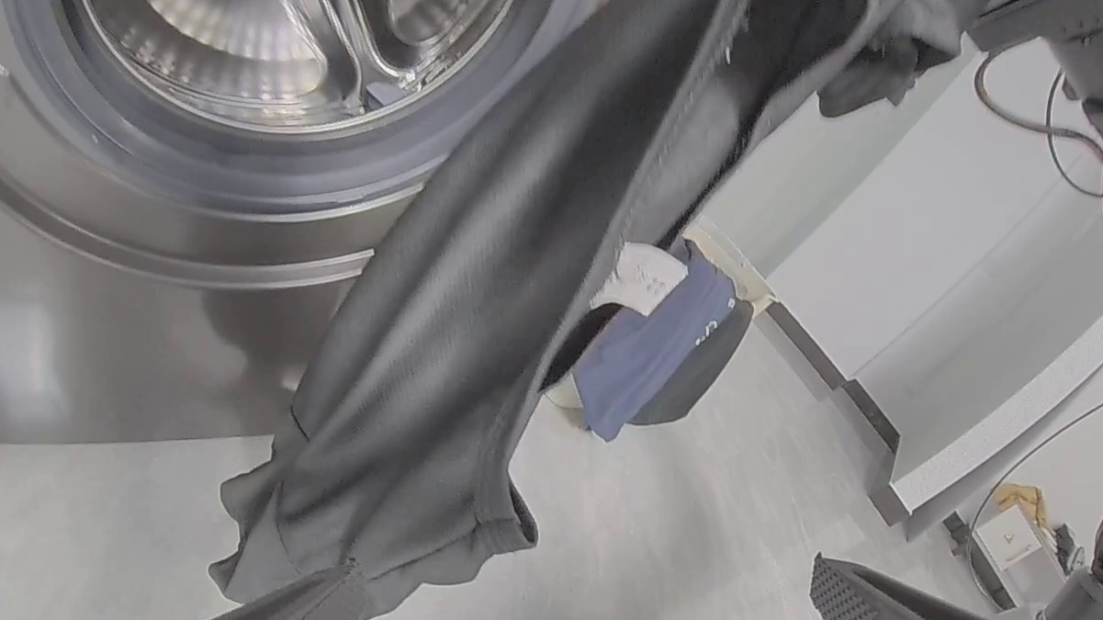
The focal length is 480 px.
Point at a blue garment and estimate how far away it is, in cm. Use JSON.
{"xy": [637, 353], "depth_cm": 65.4}
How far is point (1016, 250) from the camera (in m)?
1.731
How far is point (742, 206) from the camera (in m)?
1.726
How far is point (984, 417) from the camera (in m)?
1.290
